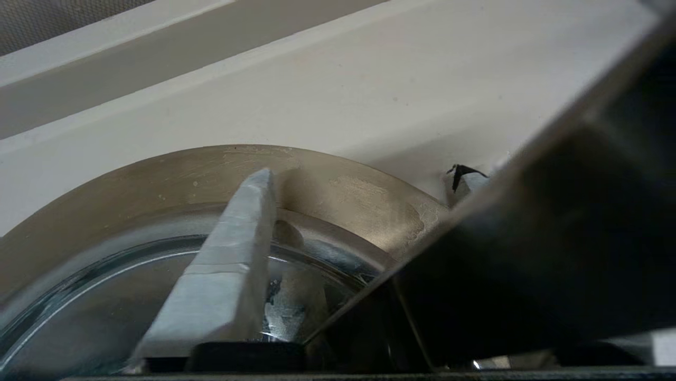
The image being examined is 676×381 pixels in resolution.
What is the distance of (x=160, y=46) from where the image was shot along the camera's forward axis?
0.153 m

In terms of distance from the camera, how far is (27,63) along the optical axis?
13.5 cm

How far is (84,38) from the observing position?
140mm

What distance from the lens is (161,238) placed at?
120 millimetres

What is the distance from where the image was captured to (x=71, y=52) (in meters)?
0.136

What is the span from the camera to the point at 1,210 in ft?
0.501

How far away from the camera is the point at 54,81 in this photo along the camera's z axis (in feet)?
0.459
